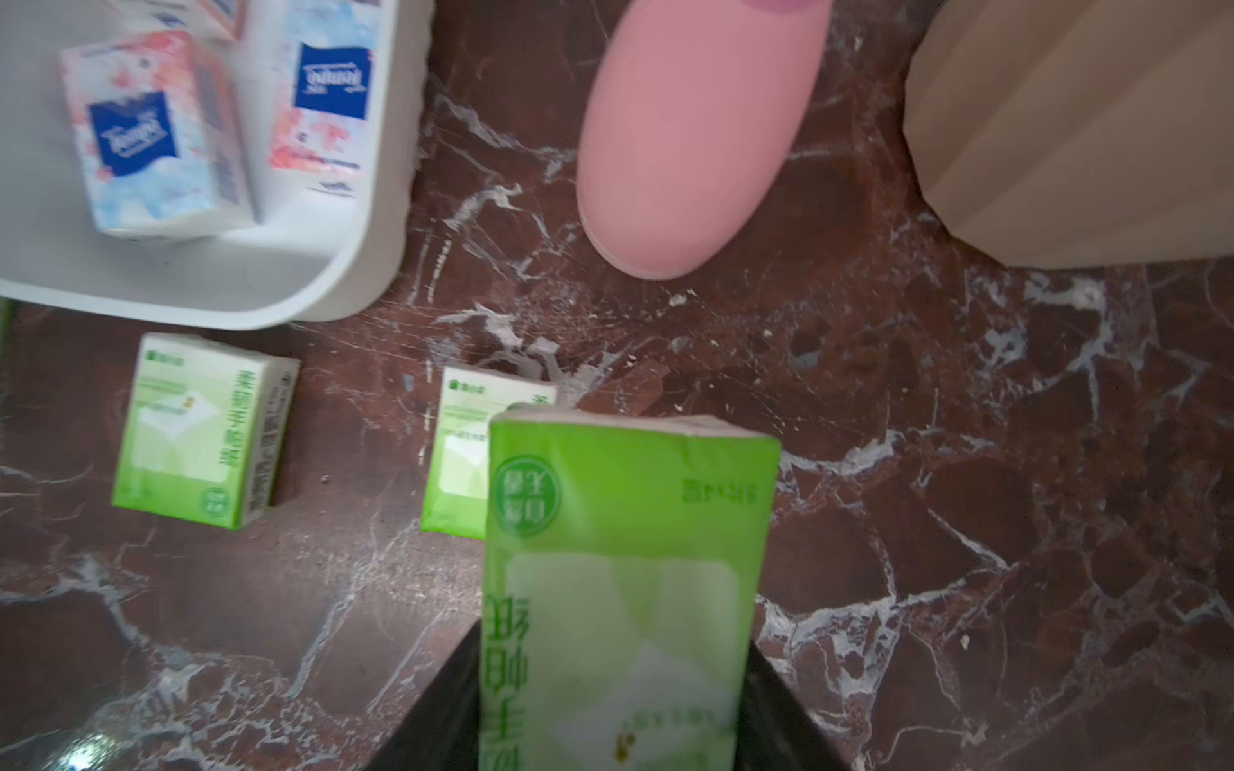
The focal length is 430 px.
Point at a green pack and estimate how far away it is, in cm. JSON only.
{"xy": [626, 567], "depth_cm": 7.2}
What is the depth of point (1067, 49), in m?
0.149
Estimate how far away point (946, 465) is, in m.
0.246
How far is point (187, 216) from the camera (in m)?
0.188
